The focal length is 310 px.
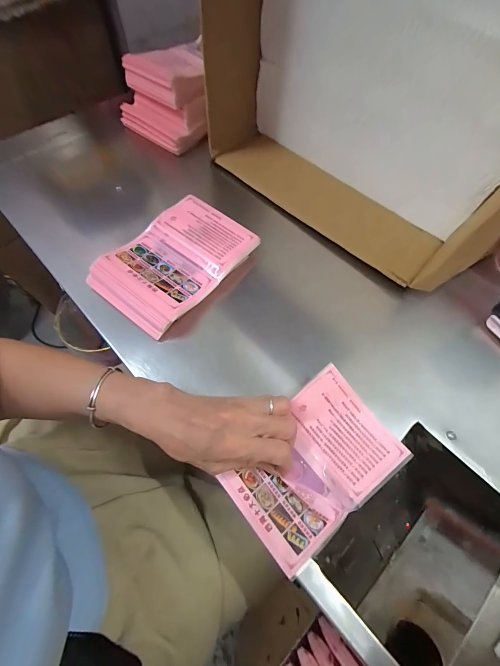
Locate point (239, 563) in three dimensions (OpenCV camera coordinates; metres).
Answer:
(-0.016, 0.324, 0.429)

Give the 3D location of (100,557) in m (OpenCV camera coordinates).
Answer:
(-0.176, 0.264, 0.358)

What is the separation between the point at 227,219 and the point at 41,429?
380mm

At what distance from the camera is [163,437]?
0.274m

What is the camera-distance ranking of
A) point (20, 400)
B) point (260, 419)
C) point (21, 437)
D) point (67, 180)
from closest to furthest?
1. point (260, 419)
2. point (20, 400)
3. point (21, 437)
4. point (67, 180)

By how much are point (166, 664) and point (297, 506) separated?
26.1cm

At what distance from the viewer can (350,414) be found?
0.322m

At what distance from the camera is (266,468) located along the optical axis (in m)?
0.290

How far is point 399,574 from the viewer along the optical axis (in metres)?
0.389

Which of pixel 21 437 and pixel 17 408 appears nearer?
pixel 17 408

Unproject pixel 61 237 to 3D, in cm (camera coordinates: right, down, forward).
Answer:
(-51.7, -26.0, 83.5)

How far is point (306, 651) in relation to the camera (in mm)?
316

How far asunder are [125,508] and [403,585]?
36.7 centimetres

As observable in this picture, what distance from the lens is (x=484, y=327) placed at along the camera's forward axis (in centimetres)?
38.5

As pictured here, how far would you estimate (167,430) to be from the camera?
27.3 centimetres

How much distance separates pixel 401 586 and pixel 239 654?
0.624 metres

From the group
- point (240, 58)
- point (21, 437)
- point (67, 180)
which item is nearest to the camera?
point (240, 58)

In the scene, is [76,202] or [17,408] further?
[76,202]

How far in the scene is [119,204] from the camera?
2.521ft

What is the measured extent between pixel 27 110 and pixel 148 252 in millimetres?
501

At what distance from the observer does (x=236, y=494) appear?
289mm

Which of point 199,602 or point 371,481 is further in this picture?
point 199,602

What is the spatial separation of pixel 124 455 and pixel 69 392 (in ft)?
0.613
